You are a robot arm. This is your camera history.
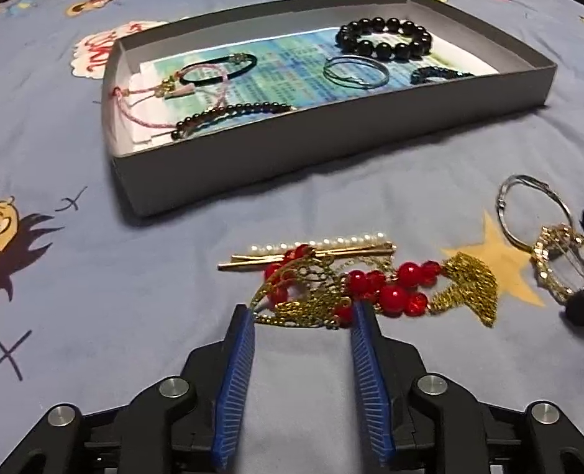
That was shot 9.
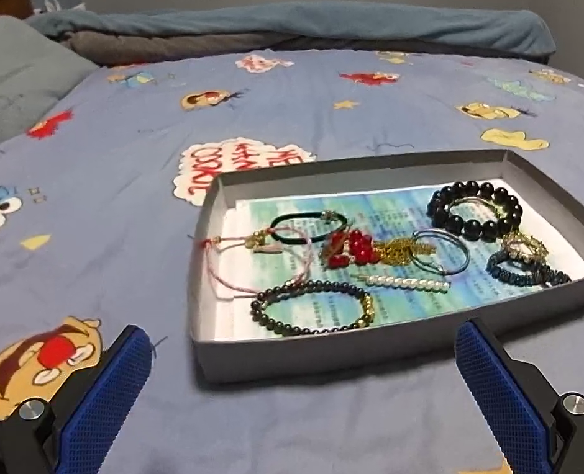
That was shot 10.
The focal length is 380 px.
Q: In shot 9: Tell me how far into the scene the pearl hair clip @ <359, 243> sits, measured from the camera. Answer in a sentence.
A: The image puts the pearl hair clip @ <359, 243> at a depth of 149 millimetres.
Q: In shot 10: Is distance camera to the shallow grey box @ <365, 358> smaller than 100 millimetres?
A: Nope.
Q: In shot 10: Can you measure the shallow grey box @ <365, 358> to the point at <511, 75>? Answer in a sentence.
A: The distance of the shallow grey box @ <365, 358> from the point at <511, 75> is about 936 millimetres.
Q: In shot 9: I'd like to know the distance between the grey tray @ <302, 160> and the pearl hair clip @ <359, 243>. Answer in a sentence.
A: As the crow flies, the grey tray @ <302, 160> to the pearl hair clip @ <359, 243> is 54 millimetres.
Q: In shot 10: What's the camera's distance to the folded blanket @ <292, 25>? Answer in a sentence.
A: The folded blanket @ <292, 25> has a depth from the camera of 1023 millimetres.
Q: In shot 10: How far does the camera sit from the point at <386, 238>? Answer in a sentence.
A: The point at <386, 238> is at a depth of 289 millimetres.
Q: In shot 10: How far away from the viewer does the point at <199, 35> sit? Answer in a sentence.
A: The point at <199, 35> sits 1004 millimetres from the camera.
